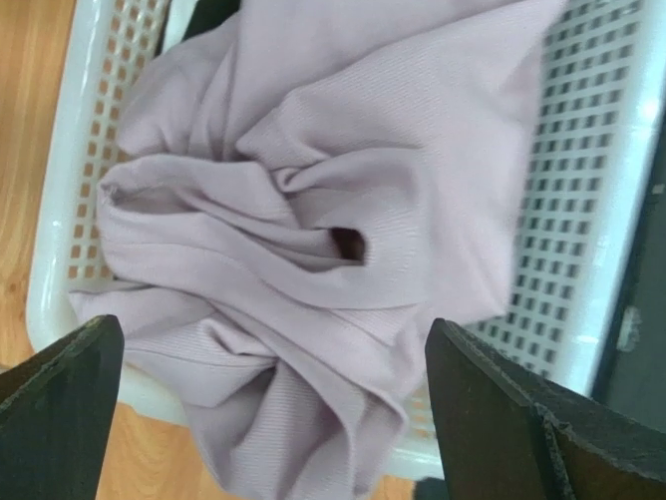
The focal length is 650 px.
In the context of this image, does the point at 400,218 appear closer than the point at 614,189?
Yes

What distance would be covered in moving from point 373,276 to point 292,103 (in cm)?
8.6

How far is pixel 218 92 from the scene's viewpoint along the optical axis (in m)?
0.300

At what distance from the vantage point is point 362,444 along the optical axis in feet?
0.937

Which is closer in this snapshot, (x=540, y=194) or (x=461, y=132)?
(x=461, y=132)

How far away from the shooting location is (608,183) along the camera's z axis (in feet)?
0.979

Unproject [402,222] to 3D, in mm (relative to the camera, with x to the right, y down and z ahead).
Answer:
(28, -11, 271)

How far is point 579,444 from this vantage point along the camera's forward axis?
0.080 metres

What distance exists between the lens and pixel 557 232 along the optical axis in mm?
317

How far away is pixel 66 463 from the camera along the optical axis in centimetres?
10.7

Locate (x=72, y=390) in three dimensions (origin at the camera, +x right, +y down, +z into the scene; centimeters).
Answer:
(-4.5, 2.4, 10.9)

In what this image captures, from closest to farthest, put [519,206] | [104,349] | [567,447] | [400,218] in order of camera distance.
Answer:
[567,447] < [104,349] < [400,218] < [519,206]

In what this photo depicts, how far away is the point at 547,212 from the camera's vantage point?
1.069ft

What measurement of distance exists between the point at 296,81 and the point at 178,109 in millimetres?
57

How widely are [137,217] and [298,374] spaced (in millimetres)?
103

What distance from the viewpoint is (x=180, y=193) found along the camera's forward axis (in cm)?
30.4

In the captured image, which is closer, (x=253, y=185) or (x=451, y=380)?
(x=451, y=380)

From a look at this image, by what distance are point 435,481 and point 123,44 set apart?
12.48 inches

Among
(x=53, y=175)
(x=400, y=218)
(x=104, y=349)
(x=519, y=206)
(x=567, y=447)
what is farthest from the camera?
(x=519, y=206)

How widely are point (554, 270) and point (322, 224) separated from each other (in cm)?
11.4

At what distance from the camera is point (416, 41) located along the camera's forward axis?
0.297 meters

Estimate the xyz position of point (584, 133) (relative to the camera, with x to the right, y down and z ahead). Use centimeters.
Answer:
(11.8, -5.5, 31.7)

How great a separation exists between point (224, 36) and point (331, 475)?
0.214 m
